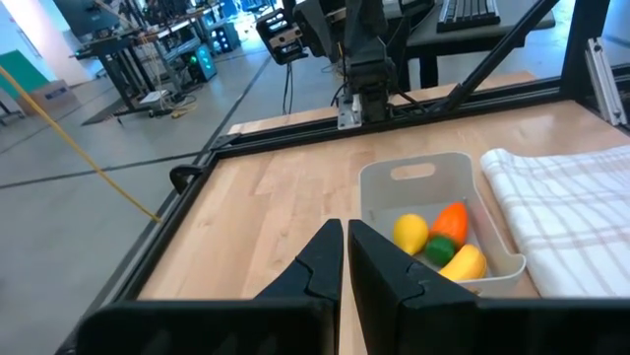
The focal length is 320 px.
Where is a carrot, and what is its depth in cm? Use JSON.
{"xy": [449, 227], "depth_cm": 37.2}
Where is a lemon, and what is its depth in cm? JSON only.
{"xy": [409, 233], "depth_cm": 37.4}
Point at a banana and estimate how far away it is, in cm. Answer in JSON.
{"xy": [465, 267], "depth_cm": 32.1}
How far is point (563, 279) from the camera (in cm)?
29.8
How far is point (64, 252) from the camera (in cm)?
210.4
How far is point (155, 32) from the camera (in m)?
3.944
